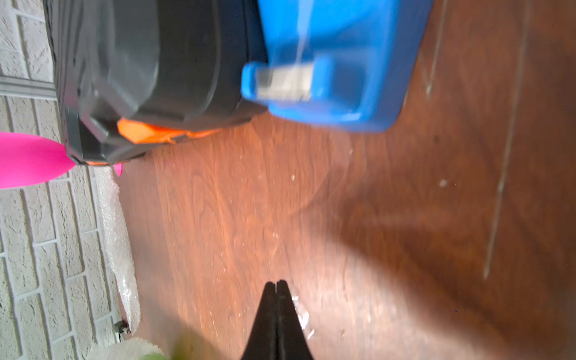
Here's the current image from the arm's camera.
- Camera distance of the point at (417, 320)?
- 8.5 cm
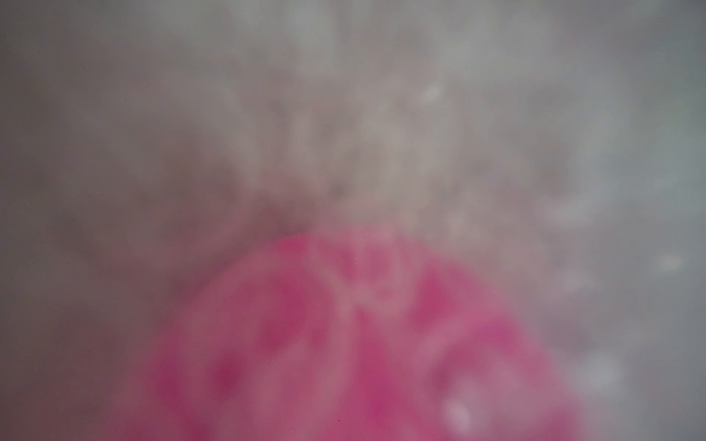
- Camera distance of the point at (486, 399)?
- 10.5 cm
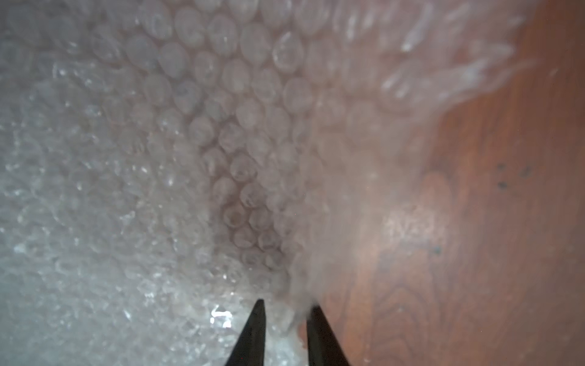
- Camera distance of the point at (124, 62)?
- 6.7 cm
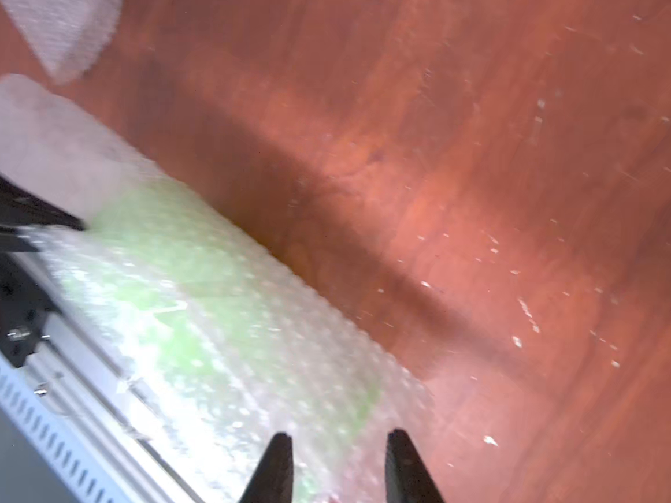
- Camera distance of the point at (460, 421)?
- 22.7 cm
